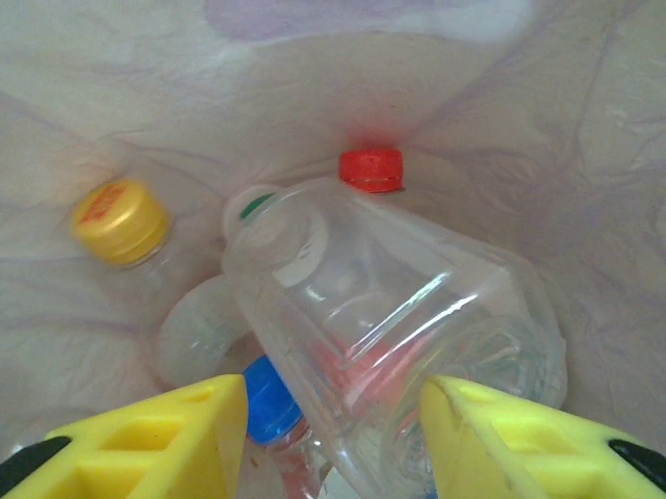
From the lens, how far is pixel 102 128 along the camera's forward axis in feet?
0.443

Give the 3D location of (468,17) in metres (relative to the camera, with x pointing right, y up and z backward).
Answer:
(0.037, 0.063, -0.109)

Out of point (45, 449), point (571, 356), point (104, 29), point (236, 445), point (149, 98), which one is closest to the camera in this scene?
point (45, 449)

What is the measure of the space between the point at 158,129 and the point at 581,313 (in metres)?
0.197

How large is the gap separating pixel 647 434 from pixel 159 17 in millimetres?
234

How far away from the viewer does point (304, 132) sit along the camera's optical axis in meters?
0.174

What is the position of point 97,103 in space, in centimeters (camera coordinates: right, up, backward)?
(-7.3, 4.6, -12.7)

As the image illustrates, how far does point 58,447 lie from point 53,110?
3.99 inches

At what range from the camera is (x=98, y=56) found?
0.115m

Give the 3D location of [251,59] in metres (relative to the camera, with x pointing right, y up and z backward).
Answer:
(-0.027, 0.064, -0.136)

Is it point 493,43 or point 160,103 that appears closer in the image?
point 493,43

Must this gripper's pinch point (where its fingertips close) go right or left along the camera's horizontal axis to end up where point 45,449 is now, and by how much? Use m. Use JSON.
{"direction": "left", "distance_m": 0.045}

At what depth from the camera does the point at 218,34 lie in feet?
0.407

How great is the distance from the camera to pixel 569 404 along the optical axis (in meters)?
0.220

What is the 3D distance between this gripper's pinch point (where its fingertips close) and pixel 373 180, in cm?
11.0

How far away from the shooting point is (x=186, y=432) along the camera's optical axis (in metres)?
0.066

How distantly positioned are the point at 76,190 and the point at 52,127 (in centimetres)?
2.9

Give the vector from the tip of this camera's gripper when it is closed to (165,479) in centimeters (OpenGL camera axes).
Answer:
(-2.4, 0.3, 3.9)

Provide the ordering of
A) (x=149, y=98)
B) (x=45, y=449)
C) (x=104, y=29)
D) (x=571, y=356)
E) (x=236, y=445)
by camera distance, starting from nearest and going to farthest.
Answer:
(x=45, y=449), (x=236, y=445), (x=104, y=29), (x=149, y=98), (x=571, y=356)

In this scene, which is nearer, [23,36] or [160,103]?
[23,36]

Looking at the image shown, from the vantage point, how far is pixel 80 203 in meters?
0.151

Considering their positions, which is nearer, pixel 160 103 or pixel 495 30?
pixel 495 30

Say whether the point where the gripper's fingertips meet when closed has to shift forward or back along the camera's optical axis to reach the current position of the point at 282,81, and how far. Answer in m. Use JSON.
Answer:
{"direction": "forward", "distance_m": 0.055}

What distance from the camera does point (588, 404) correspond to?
0.206 m

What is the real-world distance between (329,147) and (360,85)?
3.8 cm

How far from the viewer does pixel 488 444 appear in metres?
0.062
